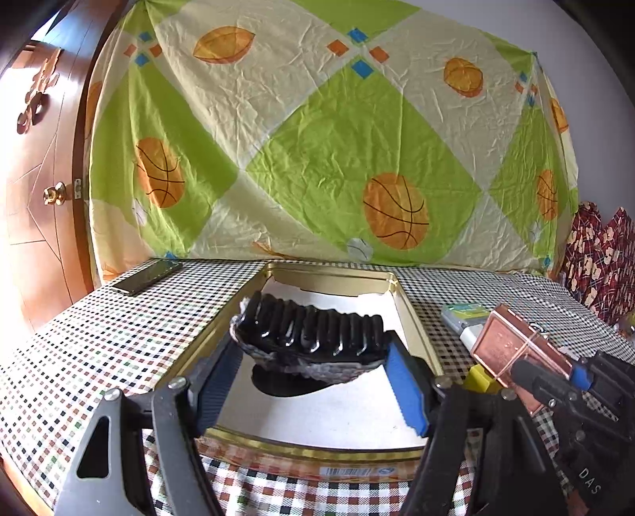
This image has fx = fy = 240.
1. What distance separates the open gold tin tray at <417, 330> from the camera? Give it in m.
Roughly 0.213 meters
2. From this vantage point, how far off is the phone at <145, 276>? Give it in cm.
Roughly 39.2 centimeters
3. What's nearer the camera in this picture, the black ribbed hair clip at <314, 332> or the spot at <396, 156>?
The black ribbed hair clip at <314, 332>
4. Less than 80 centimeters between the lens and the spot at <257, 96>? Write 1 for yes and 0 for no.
1
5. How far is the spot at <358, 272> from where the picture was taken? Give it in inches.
Roughly 14.1 inches
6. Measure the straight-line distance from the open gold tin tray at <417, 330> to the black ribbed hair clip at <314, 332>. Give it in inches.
Roughly 6.0 inches
